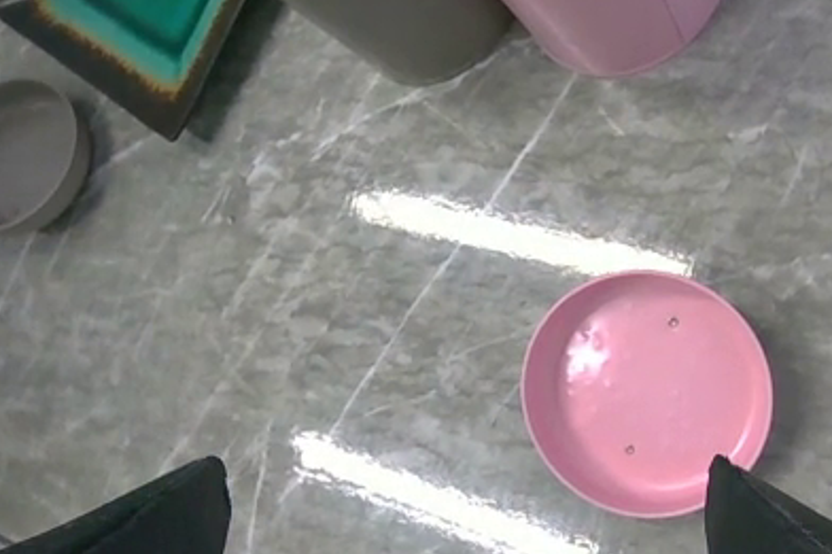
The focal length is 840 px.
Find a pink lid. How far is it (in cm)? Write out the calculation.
Pixel: (648, 381)
Edge pixels: (555, 470), (736, 313)
Apparent size = √((736 - 555)² + (470 - 313)²) = 240 px
Physical size ≈ 10.9 cm
Distance from the camera = focal length · physical size / apparent size = 840 · 10.9 / 240 = 38.1 cm
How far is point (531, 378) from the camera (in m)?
0.392
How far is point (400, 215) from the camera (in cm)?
46.2
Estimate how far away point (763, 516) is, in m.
0.117
